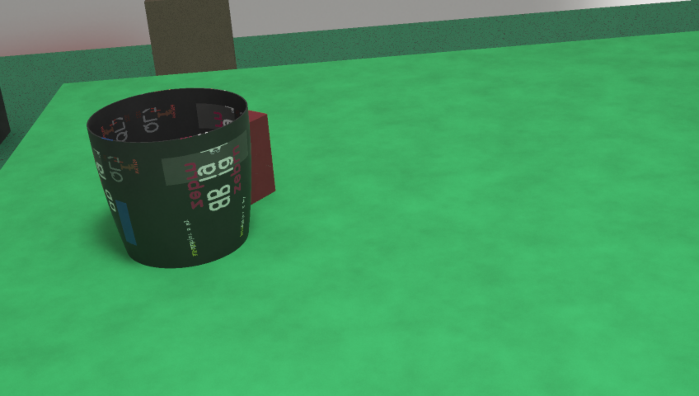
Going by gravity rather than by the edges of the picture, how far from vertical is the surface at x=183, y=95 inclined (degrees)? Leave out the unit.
1
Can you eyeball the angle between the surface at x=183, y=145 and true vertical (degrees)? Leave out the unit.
1
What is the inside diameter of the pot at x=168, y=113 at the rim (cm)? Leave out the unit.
16.2
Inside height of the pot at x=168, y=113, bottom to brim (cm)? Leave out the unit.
13.8
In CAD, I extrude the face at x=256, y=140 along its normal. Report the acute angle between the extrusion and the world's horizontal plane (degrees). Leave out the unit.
0
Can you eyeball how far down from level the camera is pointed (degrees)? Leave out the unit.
25
